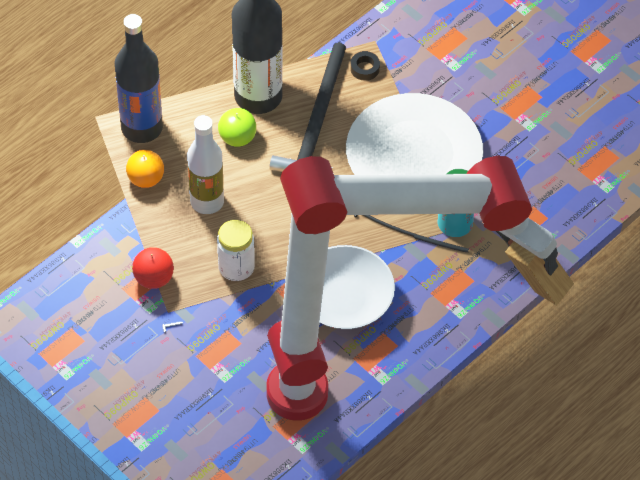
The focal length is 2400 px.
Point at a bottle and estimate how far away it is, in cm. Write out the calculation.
Position in the image: (138, 86)
Opposite edges: (116, 80), (158, 77)
Apparent size = √((158 − 116)² + (80 − 77)²) = 42 px
Physical size ≈ 7.5 cm
Depth = focal length × physical size / apparent size = 2400 × 7.5 / 42 = 428.6 cm
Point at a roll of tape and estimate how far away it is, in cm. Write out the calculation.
Position in the image: (362, 72)
Opposite edges: (350, 66), (379, 66)
Apparent size = 379 − 350 = 29 px
Physical size ≈ 5.3 cm
Depth = focal length × physical size / apparent size = 2400 × 5.3 / 29 = 438.6 cm
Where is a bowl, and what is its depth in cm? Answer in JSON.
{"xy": [355, 287], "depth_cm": 413.4}
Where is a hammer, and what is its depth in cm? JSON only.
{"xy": [317, 110], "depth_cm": 431.4}
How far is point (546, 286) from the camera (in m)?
3.903
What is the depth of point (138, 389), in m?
4.023
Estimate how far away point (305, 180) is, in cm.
350.9
